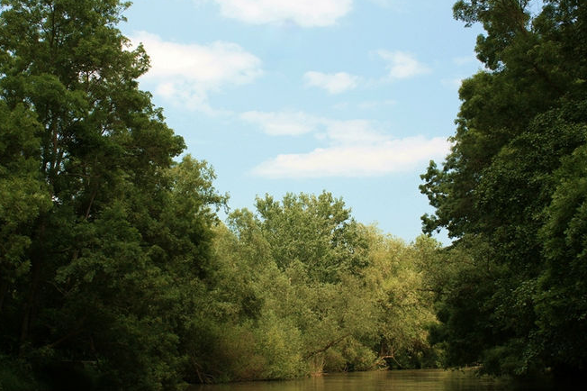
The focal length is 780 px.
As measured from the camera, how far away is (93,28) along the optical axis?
2949 centimetres

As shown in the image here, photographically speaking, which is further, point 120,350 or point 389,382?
point 389,382

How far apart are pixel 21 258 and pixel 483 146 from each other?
17117 mm

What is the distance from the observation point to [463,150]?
3161 centimetres

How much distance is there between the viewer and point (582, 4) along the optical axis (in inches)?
808

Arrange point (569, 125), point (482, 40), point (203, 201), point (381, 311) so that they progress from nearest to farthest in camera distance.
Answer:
point (569, 125) → point (482, 40) → point (203, 201) → point (381, 311)

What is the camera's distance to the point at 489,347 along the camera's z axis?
35935 millimetres

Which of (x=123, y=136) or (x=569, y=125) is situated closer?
(x=569, y=125)

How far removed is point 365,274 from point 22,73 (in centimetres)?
5405

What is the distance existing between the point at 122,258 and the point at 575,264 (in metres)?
15.5

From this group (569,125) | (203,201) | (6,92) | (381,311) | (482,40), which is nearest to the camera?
(569,125)

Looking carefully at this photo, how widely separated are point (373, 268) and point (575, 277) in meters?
61.6

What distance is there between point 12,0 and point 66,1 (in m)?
2.08

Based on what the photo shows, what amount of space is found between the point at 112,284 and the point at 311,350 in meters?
34.4

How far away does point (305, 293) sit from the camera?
2382 inches

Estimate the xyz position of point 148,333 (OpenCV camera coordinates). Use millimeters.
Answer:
(-5575, 5300, 29458)

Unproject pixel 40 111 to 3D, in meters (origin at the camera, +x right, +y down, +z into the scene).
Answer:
(-9.02, -2.99, 27.43)

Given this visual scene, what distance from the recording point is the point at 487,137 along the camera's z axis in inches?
1148

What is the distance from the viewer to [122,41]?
1227 inches

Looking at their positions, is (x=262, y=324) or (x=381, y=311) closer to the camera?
(x=262, y=324)

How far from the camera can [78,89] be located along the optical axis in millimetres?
29713

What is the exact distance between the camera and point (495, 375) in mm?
36066

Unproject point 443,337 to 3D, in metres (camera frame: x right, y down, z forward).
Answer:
(7.65, 7.25, 39.64)
